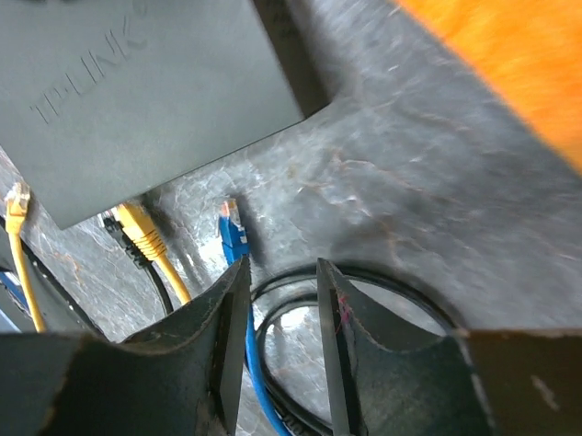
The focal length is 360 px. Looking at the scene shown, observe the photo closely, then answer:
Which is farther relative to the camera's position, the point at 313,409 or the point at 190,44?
the point at 313,409

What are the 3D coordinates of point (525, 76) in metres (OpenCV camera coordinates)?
(0.063, -0.038, 0.097)

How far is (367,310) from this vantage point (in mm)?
91

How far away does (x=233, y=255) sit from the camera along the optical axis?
165 mm

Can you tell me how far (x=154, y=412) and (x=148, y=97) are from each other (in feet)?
0.355

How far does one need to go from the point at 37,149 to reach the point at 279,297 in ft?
0.447

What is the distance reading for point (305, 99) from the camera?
11.0cm

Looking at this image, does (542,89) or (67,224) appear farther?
(67,224)

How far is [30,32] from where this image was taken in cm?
13.5

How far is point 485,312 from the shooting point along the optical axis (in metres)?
0.141

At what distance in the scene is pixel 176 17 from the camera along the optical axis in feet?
0.356

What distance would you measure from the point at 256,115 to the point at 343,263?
3.02 inches

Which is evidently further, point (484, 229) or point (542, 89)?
point (484, 229)

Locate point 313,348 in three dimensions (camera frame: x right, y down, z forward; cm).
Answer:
(1.2, 6.9, 19.2)

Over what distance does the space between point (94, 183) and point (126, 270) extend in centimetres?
8.7

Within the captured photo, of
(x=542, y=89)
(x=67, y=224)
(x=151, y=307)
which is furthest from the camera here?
(x=151, y=307)

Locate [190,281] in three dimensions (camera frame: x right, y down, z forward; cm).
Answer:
(-5.8, 3.6, 20.7)

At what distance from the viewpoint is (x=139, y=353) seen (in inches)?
1.65

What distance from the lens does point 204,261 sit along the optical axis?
7.66 inches

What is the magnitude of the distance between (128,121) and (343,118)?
0.081 metres

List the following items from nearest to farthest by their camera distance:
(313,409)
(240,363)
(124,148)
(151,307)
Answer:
(240,363), (124,148), (313,409), (151,307)

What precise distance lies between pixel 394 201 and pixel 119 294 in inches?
8.02

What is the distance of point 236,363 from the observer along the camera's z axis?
0.109 meters
